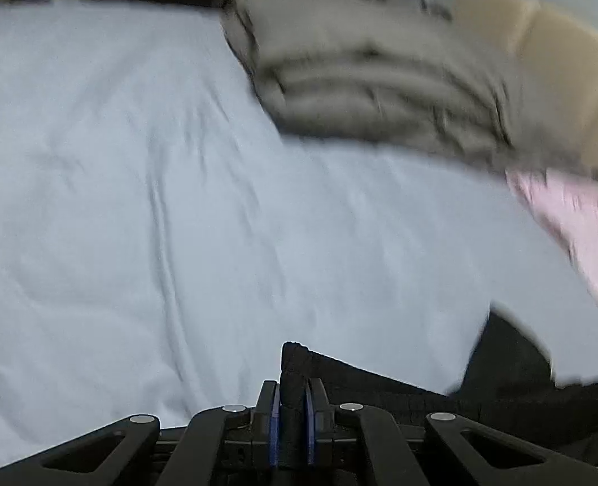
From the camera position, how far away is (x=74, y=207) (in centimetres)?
37.1

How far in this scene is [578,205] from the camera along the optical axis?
78.1 centimetres

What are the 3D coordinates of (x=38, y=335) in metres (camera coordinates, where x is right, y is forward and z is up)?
(-0.189, 0.258, -0.062)

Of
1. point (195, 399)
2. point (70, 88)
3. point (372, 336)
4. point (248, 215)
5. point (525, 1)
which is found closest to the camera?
point (195, 399)

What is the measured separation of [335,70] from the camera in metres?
0.700

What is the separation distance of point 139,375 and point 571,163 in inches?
45.05

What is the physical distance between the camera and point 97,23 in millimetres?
939

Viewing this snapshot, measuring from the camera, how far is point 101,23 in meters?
0.945

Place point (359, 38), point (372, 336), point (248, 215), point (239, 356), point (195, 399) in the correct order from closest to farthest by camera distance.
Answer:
point (195, 399)
point (239, 356)
point (372, 336)
point (248, 215)
point (359, 38)

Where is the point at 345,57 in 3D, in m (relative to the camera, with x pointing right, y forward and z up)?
(0.084, 0.719, 0.343)

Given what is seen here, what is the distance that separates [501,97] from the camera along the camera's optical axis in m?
0.922

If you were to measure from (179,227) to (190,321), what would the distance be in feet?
0.379

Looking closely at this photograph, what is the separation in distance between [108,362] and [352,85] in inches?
24.06

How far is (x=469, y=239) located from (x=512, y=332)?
0.629ft

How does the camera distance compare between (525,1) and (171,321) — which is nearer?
(171,321)

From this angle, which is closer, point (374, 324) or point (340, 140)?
point (374, 324)

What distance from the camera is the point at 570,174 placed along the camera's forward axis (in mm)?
948

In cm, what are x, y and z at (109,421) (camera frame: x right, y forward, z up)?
(-12.2, 23.2, -11.2)

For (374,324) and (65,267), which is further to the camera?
(374,324)

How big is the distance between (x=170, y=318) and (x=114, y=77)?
542 millimetres

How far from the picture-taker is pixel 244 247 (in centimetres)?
40.6

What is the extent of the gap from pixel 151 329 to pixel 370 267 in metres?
0.245

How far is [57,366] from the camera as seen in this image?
24.6 cm
